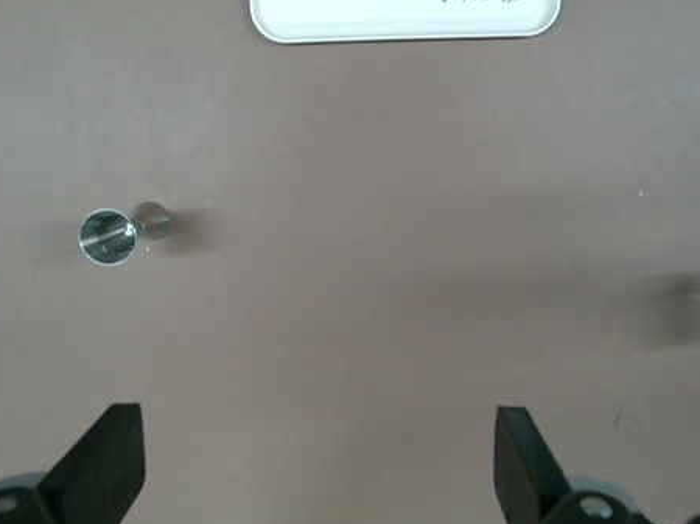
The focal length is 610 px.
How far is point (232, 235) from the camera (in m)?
0.618
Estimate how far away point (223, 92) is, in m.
0.603
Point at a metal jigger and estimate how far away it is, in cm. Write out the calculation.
Pixel: (111, 232)
Edge pixels: (122, 212), (128, 256)
Apparent size = sqrt((128 - 122)^2 + (256 - 212)^2) = 44 px
True size: about 4.1 cm
Distance from the camera = focal length * true size / apparent size = 610 * 4.1 / 44 = 56.8 cm
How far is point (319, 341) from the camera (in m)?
0.634
